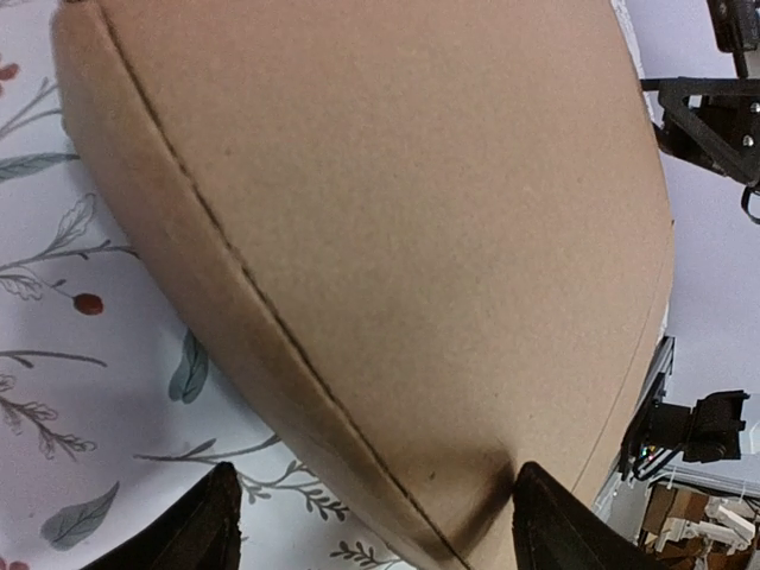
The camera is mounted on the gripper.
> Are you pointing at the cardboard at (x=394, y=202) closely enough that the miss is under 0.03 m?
Nope
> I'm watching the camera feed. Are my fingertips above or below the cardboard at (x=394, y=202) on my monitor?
In the shot, the fingertips are below the cardboard at (x=394, y=202).
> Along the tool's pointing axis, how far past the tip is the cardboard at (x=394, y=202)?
I'd say 0.6 cm.
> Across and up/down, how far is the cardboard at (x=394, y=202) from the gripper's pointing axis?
It's 0.3 cm right and 7.0 cm up in the gripper's frame.
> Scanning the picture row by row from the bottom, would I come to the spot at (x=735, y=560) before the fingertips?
Yep.
